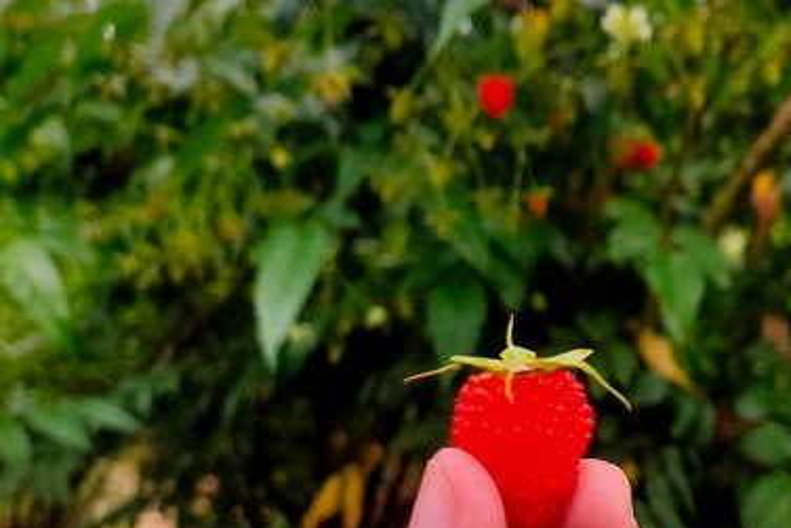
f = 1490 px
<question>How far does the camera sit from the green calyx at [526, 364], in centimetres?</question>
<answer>22.9 centimetres</answer>
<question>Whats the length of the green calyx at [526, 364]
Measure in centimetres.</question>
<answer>3.4 centimetres</answer>
